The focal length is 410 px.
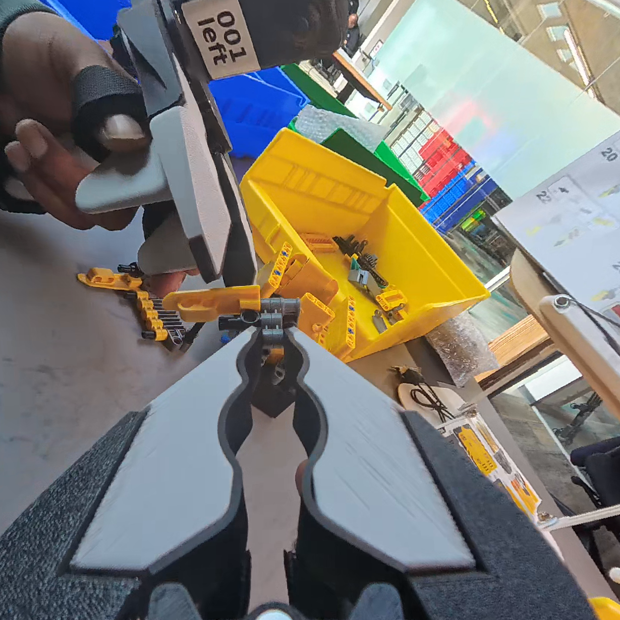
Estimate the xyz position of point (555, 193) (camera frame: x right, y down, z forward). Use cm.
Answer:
(21.9, -9.8, 40.9)

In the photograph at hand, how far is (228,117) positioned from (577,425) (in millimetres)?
3954

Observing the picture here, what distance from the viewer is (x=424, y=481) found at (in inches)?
2.97

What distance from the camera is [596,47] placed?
4440 millimetres

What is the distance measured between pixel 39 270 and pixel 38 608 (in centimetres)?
22.6

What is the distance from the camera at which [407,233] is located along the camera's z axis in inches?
24.38

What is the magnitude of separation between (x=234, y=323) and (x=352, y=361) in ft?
0.90

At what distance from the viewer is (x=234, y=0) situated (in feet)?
0.73

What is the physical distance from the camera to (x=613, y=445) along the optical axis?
7.193ft

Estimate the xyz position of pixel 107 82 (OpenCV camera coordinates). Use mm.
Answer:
(-82, -89, 173)

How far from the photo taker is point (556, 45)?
466.1 cm

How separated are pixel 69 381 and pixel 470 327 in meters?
0.55

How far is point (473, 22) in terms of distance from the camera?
5174mm

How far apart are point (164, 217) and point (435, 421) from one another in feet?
1.16

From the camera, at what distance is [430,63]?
5445mm

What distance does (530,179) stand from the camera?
439.4 centimetres

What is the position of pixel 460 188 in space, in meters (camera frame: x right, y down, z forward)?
(1.688, -1.300, 5.087)
